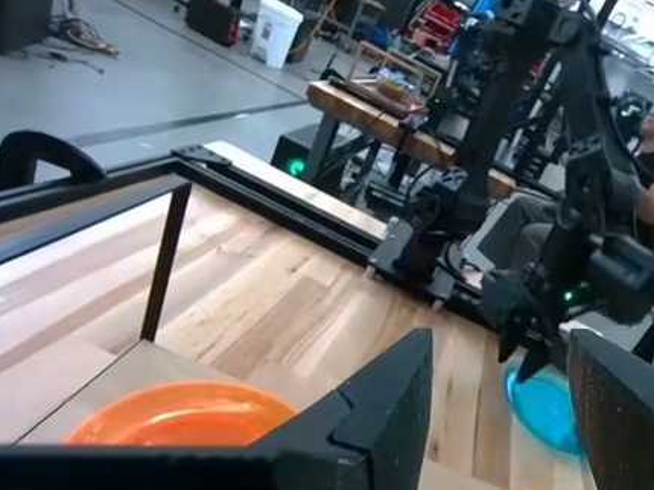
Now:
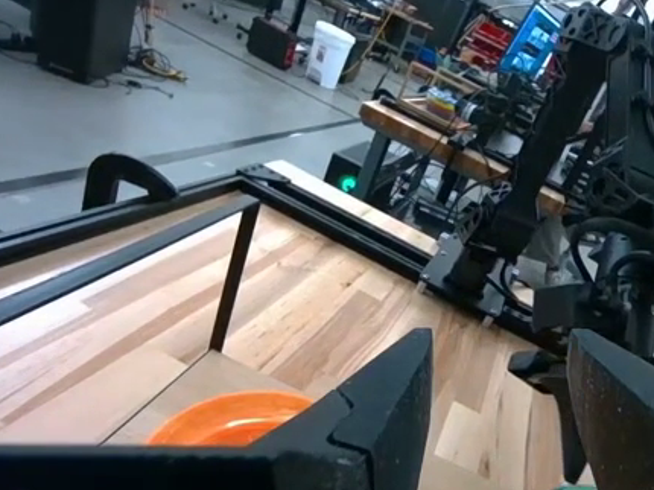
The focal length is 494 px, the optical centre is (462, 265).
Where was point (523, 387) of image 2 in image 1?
[474, 371]
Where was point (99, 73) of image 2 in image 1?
[16, 44]
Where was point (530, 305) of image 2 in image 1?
[478, 288]
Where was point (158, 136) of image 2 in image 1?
[87, 114]
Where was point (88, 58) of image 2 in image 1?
[2, 27]
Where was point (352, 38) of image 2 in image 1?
[299, 16]
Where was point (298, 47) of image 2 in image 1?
[242, 23]
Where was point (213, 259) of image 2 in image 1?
[148, 244]
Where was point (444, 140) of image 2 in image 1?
[395, 123]
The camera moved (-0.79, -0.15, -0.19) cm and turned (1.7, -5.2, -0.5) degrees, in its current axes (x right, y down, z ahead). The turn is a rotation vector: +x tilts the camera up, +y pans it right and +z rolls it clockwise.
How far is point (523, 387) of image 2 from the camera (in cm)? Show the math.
In image 1: (474, 371)
Lens distortion: small
With the camera's turn undone = (474, 371) rotated by (-1.7, 5.2, 0.5) degrees = (518, 387)
Shift in x = 518 - 523 = -5 px, too small to triangulate
Depth by eye: about 63.1 cm
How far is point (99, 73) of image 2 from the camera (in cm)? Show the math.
In image 1: (16, 44)
Lens distortion: small
With the camera's turn undone = (16, 44) rotated by (-1.7, 5.2, 0.5) degrees = (98, 73)
Shift in x = 98 - 99 = -1 px, too small to triangulate
Depth by eye: about 309.9 cm
